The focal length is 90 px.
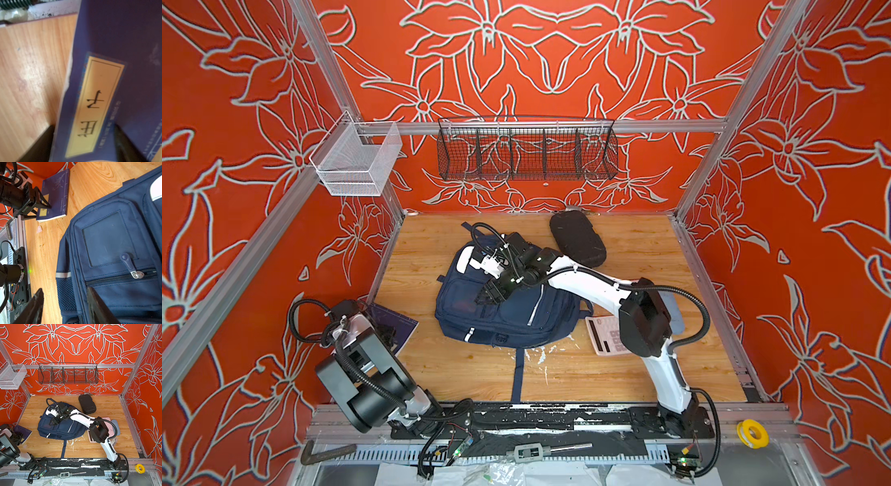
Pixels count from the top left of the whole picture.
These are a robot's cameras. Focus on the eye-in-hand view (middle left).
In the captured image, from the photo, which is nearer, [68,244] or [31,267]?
[68,244]

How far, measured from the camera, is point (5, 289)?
25.9cm

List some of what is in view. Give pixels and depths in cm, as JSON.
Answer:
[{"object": "bag", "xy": [121, 246], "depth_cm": 17.6}]

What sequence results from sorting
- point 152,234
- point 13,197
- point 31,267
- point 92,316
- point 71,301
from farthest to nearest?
point 31,267 > point 13,197 > point 71,301 > point 152,234 > point 92,316

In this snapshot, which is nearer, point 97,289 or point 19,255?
point 97,289

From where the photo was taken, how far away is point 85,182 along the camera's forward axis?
0.304 meters

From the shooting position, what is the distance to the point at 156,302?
14.3cm

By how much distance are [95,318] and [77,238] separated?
144 mm

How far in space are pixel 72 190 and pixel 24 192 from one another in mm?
160

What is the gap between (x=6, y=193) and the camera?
200mm

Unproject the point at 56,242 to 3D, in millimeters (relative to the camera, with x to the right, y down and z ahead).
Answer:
(-83, 0, 294)

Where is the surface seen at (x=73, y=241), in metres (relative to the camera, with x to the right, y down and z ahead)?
(-0.020, -0.004, 0.212)

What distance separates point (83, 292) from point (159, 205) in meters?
0.183

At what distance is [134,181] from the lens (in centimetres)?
18.8

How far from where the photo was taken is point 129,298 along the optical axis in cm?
15.6

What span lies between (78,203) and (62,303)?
263mm

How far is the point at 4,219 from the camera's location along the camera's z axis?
449 millimetres

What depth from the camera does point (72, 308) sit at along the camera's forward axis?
19.2cm
